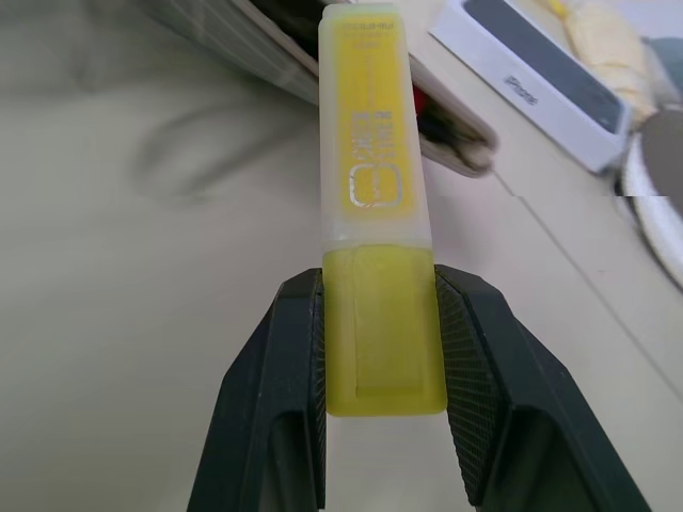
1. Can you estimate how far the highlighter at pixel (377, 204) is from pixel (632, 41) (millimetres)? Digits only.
476
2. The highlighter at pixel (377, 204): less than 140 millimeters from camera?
yes
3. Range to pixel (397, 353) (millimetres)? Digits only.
82
